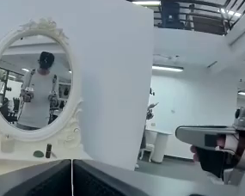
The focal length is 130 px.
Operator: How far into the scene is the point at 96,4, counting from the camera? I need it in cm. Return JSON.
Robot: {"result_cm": 115.9}
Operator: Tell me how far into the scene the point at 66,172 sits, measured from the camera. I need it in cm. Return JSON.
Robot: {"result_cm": 8.8}
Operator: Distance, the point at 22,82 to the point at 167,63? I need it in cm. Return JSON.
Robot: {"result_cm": 401.8}
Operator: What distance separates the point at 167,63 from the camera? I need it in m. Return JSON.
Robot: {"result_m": 3.990}
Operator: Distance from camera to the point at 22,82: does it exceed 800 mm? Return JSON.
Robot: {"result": false}
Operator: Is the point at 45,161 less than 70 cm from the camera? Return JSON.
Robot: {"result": true}
